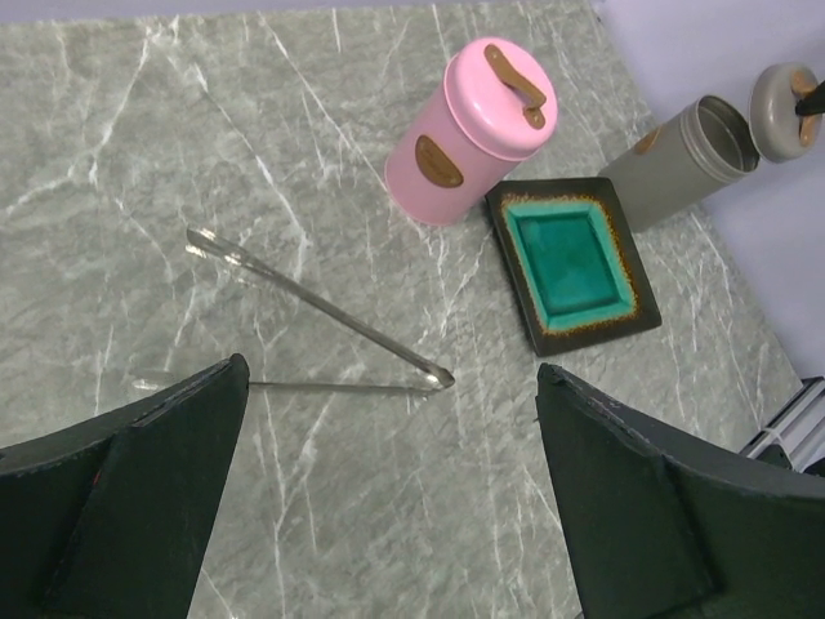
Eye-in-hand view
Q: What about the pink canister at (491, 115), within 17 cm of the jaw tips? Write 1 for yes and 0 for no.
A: 0
